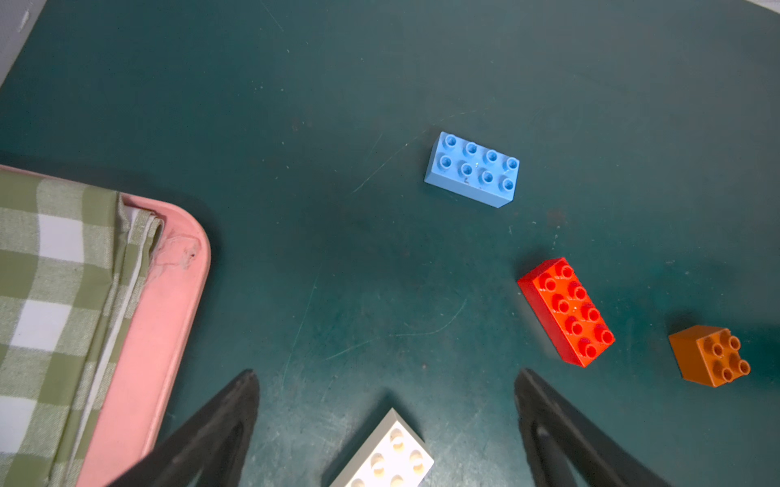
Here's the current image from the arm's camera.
If the pink tray at pixel x=147, y=367 were knocked straight sideways toward the farther of the photo's left and right edges, which edge would it head for, right or left?
=> right
Should the operator aim the camera further right or left to push the orange block at pixel x=705, y=347 out of the frame sooner?
=> left
If the camera were centred on the long blue brick at pixel x=469, y=169 and should pan to centre the orange block at pixel x=705, y=347, which pan direction would be an error, right or left?
=> left
